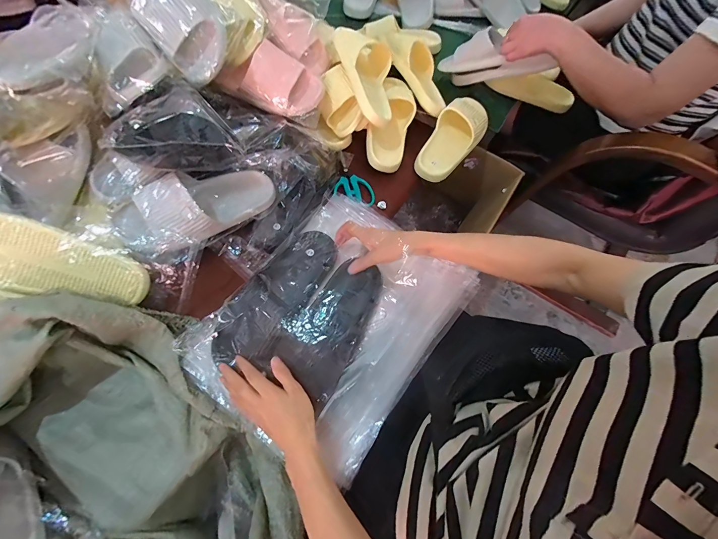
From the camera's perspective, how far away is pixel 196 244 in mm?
477

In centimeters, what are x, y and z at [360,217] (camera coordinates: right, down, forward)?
(0.4, -10.3, 60.2)

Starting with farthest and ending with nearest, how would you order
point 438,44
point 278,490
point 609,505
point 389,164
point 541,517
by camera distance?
point 438,44 → point 389,164 → point 278,490 → point 541,517 → point 609,505

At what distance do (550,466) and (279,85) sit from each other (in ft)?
2.248

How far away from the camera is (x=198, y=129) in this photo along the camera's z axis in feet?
1.540

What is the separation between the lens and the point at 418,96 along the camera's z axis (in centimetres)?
71.3

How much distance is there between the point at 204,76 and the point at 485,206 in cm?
81.3

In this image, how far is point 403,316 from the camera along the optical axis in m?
0.502

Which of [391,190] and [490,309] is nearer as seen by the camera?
[391,190]

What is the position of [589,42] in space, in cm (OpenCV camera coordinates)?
(45.9, -45.3, 60.1)

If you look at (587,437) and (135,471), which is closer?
(587,437)

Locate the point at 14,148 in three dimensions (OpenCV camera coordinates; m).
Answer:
(-0.578, -0.203, 0.506)

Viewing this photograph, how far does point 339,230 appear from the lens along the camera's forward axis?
0.538 m

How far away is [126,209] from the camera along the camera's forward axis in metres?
0.485

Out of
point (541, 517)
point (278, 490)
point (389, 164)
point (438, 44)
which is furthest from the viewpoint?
point (438, 44)

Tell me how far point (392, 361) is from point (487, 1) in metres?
1.123

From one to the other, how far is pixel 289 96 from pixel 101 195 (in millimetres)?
372

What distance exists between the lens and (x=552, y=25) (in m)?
0.605

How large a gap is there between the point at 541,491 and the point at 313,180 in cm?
55.8

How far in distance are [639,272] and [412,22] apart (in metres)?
1.014

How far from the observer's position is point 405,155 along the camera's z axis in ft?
2.305

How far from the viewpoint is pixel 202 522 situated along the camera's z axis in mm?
493
